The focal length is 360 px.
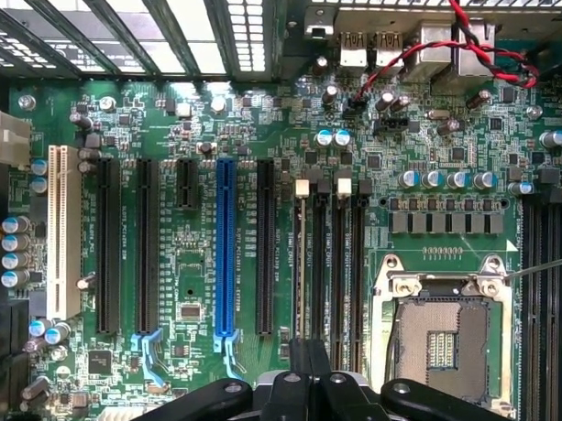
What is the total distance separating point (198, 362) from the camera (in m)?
0.19

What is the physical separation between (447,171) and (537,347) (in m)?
0.11

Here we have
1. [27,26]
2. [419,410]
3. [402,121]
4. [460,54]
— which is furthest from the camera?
[402,121]

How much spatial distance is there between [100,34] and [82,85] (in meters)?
0.05

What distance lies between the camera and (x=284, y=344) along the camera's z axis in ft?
0.63

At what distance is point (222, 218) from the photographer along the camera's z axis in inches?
7.13

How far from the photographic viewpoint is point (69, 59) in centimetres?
16.9

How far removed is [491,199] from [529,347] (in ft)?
0.27

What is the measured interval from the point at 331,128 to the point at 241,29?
7.4 centimetres

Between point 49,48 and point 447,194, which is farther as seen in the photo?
point 447,194

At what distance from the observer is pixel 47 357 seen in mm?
186

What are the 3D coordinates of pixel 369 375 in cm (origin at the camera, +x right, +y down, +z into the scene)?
(4.7, 8.8, 19.1)

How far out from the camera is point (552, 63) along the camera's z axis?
180mm

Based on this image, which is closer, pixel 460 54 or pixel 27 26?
pixel 27 26

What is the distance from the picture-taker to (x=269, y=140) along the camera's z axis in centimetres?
19.3

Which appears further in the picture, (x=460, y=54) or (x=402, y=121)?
(x=402, y=121)

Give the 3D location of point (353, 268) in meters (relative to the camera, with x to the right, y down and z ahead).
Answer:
(0.038, 0.031, 0.190)

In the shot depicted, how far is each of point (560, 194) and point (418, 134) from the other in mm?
74

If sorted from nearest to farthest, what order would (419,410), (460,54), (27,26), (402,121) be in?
(419,410) < (27,26) < (460,54) < (402,121)

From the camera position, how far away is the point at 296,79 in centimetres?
19.4

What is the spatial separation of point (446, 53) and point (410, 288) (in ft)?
0.38

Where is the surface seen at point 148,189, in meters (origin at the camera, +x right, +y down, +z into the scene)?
(-0.067, -0.010, 0.181)

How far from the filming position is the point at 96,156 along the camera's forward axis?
0.610 feet
